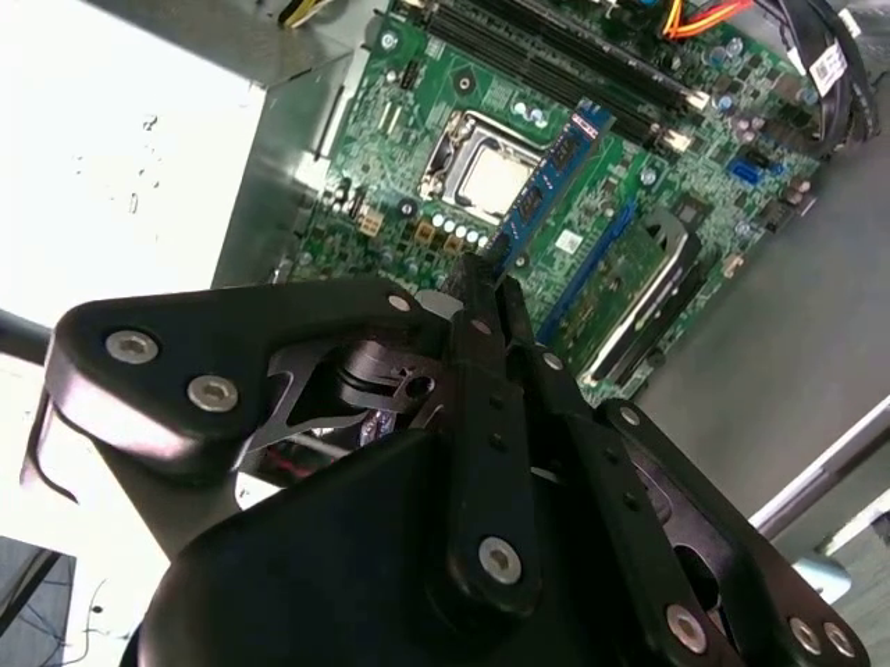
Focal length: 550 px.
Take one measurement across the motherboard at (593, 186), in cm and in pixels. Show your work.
Real span ≈ 24.4 cm
Edge pixels: (358, 90), (750, 250)
Apparent span = √((750 − 358)² + (250 − 90)²) = 423 px
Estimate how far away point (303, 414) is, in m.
0.108
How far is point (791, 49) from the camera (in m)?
0.237
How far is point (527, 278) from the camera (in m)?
0.342
